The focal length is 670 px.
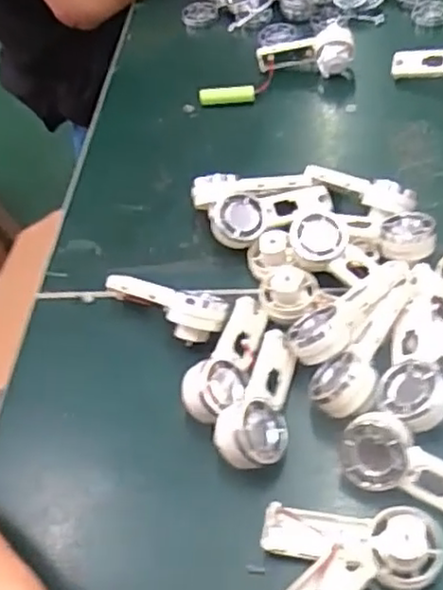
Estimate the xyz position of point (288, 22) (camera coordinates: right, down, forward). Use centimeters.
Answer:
(7.0, -28.5, 69.2)

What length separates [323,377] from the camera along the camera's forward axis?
416 millimetres

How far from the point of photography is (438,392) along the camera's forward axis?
389mm

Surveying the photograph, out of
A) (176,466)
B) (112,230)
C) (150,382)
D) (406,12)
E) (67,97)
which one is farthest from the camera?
(67,97)

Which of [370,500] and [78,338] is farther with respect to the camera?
[78,338]

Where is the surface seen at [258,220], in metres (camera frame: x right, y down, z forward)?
(0.028, -0.055, 0.496)

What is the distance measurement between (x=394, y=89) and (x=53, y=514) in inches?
18.29

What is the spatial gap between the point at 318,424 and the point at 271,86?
1.176ft

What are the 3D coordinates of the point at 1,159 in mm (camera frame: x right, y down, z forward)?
(-659, -407, 2062)

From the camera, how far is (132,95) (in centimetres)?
65.6

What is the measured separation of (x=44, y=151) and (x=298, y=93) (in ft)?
5.030

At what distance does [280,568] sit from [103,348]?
0.635 ft

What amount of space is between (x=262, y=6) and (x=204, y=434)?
48.2 centimetres

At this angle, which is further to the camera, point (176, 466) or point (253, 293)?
point (253, 293)

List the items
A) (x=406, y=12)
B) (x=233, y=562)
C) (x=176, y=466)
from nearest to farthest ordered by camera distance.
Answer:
(x=233, y=562) < (x=176, y=466) < (x=406, y=12)

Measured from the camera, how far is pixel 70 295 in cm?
51.0

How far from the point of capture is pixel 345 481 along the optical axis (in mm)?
400

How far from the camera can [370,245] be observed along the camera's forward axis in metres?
0.479

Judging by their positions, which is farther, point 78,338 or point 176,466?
point 78,338

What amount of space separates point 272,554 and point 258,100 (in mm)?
419

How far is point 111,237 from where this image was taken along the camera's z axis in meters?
0.543

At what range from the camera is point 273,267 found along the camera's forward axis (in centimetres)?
48.6

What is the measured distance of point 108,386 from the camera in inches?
18.27
